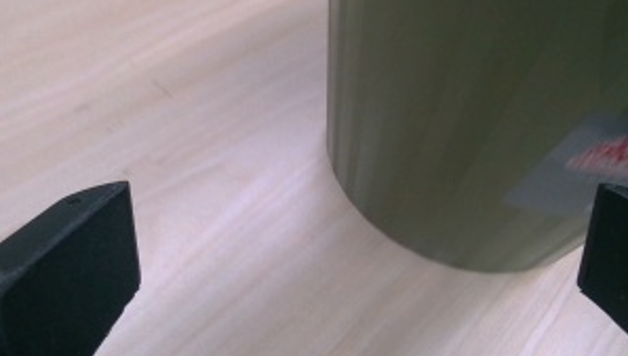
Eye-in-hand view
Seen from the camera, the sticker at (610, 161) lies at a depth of 127 mm.
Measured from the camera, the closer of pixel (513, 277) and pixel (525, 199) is pixel (525, 199).
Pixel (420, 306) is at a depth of 206 mm.
